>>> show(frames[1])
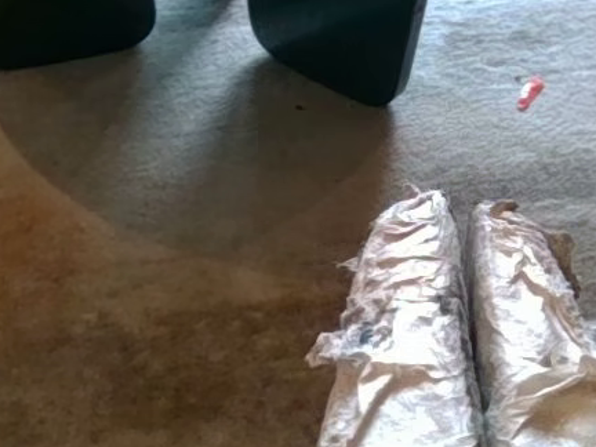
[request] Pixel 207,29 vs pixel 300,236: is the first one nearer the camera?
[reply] no
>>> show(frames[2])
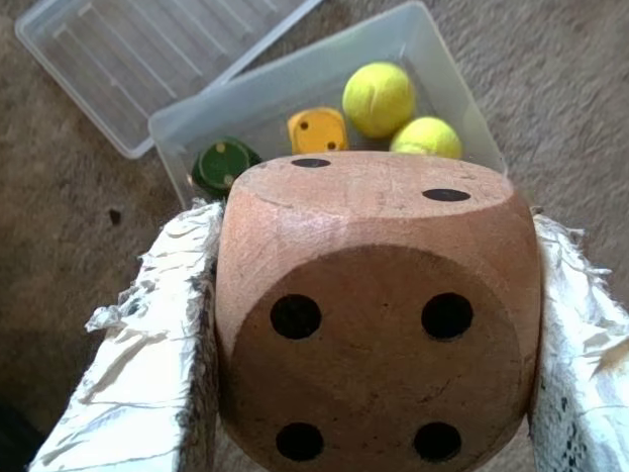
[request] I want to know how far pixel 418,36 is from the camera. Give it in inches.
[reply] 23.4
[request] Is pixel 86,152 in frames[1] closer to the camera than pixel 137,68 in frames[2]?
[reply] no
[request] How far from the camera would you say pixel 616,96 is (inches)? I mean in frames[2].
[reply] 25.8
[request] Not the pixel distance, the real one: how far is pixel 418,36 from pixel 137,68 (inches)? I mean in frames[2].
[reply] 10.9
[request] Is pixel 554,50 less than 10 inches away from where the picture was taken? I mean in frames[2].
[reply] no
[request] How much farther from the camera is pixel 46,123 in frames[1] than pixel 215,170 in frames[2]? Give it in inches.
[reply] 22.7
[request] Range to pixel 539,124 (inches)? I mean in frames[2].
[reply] 25.6
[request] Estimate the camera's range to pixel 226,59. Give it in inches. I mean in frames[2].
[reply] 25.7
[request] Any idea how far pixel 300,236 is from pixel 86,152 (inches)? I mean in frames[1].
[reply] 11.9
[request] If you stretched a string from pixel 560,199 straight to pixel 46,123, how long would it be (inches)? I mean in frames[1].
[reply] 25.5
